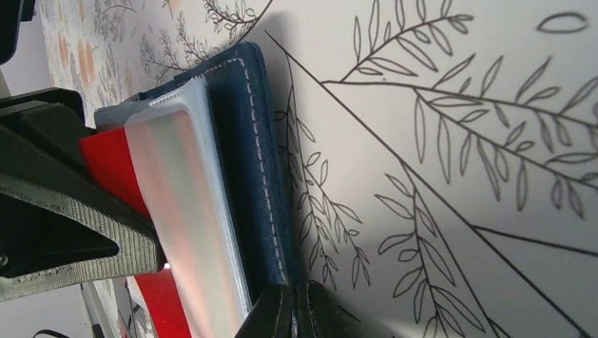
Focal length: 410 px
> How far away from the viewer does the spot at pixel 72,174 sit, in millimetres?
Somewhere near 138 millimetres.
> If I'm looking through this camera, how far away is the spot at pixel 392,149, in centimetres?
Close to 6.9 centimetres.
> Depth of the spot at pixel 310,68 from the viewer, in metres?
Somewhere near 0.084 metres.
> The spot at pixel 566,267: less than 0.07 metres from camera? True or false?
true
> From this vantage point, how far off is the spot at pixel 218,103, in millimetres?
Maybe 101 millimetres.
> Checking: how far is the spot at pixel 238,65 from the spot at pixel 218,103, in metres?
It's about 0.013 metres.
